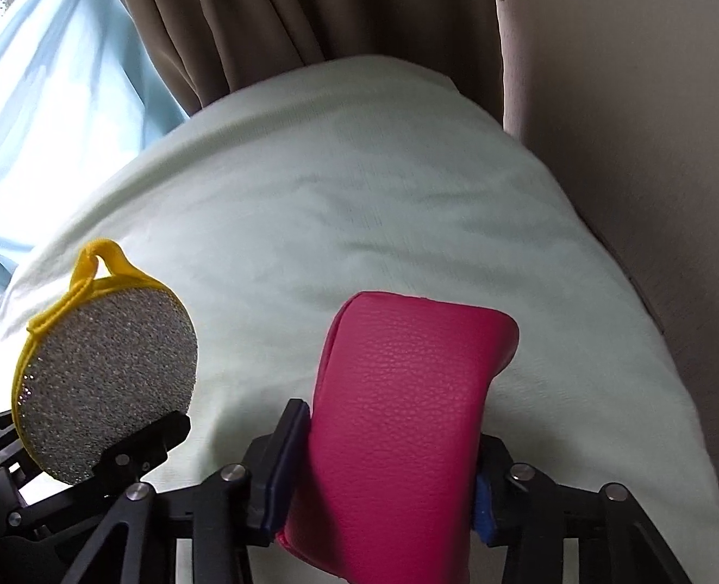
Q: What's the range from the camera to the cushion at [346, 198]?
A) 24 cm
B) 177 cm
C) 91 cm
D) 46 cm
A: A) 24 cm
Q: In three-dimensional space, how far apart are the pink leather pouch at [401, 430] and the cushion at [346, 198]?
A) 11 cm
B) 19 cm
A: B) 19 cm
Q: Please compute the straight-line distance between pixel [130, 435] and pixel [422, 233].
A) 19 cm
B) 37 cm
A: A) 19 cm
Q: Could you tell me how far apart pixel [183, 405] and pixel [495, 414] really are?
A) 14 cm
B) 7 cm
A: A) 14 cm
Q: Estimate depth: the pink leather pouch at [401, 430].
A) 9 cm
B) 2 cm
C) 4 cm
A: A) 9 cm
